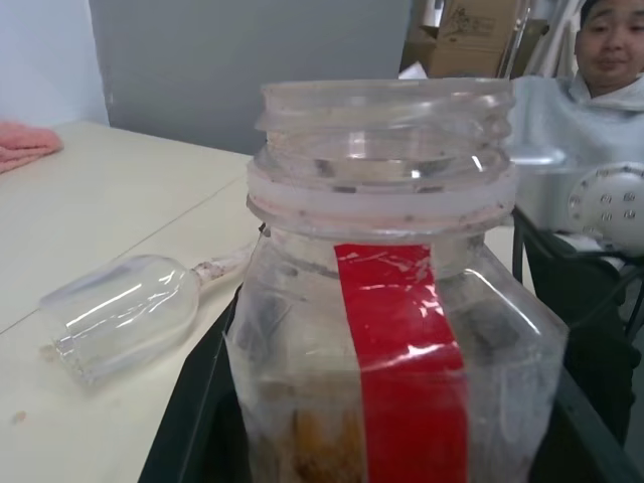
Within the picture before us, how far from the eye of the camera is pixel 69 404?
9.89 inches

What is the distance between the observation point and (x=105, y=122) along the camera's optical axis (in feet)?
2.800

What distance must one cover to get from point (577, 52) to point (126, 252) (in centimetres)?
100.0

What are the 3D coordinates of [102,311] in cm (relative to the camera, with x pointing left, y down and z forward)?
(14.3, 4.4, 25.8)

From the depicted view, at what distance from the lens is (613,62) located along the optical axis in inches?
32.35

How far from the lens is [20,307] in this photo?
0.319 meters

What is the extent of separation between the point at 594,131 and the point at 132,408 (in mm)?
986

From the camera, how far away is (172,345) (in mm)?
299

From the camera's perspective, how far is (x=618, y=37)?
0.799m

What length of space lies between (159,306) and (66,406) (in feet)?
0.267

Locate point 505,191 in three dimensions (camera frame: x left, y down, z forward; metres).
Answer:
(-0.029, -0.008, 0.062)

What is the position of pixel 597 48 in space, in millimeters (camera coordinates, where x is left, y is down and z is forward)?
(-585, -413, 829)

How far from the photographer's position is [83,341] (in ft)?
0.822

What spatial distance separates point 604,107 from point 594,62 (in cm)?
9.7

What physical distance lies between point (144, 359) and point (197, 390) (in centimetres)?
25.4

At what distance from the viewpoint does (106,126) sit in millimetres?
803

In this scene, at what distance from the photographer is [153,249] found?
41.4 centimetres

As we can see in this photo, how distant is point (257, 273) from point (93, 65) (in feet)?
3.080
